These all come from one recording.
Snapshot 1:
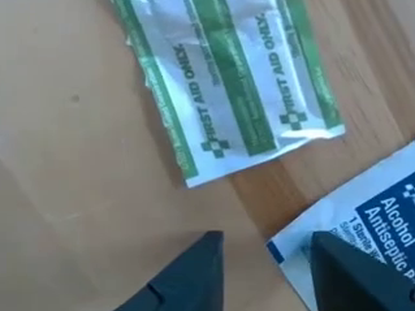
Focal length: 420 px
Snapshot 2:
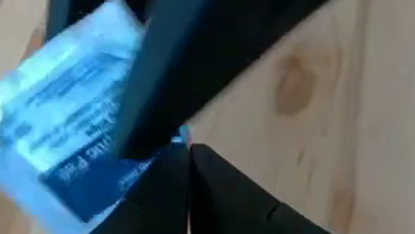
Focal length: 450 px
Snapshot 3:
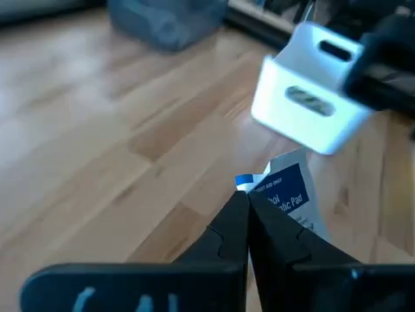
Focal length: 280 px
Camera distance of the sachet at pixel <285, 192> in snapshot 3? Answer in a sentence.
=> The scene depth at the sachet at pixel <285, 192> in snapshot 3 is 12.1 centimetres.
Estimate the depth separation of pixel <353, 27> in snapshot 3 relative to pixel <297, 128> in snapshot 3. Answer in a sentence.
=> The distance from the camera to pixel <353, 27> in snapshot 3 minus the distance to pixel <297, 128> in snapshot 3 comes out to 11.8 centimetres.
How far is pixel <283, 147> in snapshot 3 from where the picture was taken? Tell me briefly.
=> The depth of pixel <283, 147> in snapshot 3 is 34.0 centimetres.
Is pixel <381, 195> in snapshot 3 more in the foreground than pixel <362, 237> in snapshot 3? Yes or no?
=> No.
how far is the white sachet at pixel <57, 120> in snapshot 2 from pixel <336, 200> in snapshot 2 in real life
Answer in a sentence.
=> The 3D distance between pixel <336, 200> in snapshot 2 and the white sachet at pixel <57, 120> in snapshot 2 comes to 14.4 centimetres.
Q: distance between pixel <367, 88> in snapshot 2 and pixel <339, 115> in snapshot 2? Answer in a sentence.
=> Taking depth into account, pixel <367, 88> in snapshot 2 and pixel <339, 115> in snapshot 2 are 1.9 centimetres apart.
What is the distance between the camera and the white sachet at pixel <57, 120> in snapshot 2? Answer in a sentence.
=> The white sachet at pixel <57, 120> in snapshot 2 sits 10.0 centimetres from the camera.
